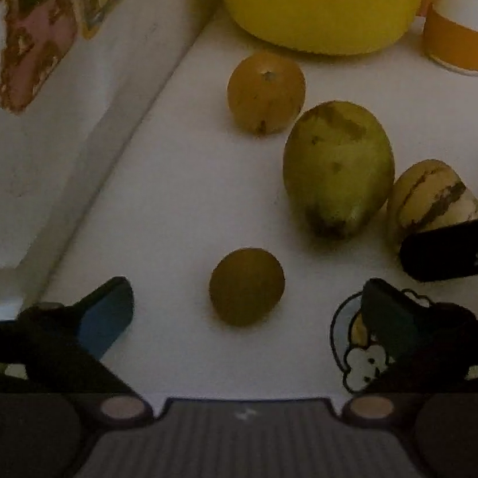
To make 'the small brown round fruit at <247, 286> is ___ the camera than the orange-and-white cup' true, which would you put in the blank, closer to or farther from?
closer to
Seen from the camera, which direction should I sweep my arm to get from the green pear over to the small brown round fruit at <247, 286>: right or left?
left
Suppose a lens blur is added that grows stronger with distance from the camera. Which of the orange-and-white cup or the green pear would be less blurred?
the green pear
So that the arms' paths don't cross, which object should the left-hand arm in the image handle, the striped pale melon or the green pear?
the green pear
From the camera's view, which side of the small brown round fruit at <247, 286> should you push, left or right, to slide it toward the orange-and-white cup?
left
